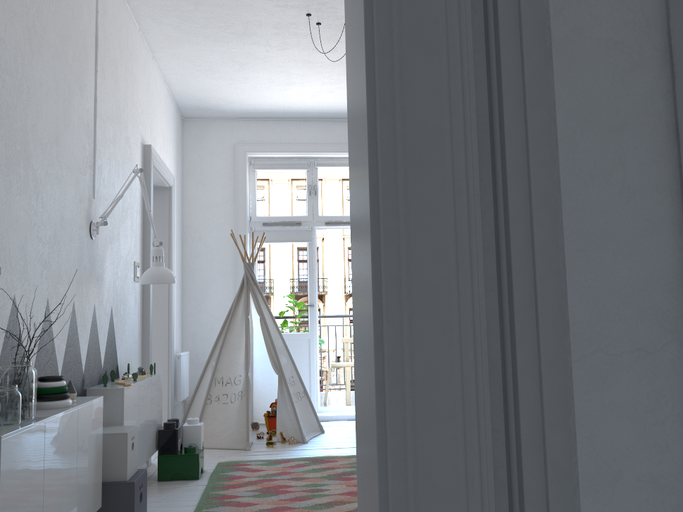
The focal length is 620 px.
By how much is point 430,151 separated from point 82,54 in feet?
9.24

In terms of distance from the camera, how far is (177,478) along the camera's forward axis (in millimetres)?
3706

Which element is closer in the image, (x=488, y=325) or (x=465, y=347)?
(x=465, y=347)

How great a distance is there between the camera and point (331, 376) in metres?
27.9

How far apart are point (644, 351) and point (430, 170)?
0.30m

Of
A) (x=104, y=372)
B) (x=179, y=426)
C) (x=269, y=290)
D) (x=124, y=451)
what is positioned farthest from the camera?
(x=269, y=290)

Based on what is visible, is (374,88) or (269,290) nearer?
(374,88)

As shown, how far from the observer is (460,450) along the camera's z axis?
64 cm

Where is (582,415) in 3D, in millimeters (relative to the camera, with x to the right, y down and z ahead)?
(249, 164, 645)

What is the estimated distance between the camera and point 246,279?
5224 mm

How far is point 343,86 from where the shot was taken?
535 cm

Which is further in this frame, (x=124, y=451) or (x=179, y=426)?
(x=179, y=426)

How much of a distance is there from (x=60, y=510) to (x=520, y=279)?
203 centimetres

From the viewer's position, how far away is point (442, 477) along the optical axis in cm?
64

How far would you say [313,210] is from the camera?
618 cm

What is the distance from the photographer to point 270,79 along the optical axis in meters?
5.16

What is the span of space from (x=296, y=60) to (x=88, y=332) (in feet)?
8.96

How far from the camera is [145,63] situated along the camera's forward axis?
4406 millimetres

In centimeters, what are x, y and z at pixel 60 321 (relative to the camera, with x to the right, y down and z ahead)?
(-119, 28, 264)

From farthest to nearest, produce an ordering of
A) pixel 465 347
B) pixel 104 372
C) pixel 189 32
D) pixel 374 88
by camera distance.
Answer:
1. pixel 189 32
2. pixel 104 372
3. pixel 374 88
4. pixel 465 347

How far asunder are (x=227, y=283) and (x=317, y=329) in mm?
984

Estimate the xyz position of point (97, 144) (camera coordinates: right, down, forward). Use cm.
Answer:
(-126, -57, 322)

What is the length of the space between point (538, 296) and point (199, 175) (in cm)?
561
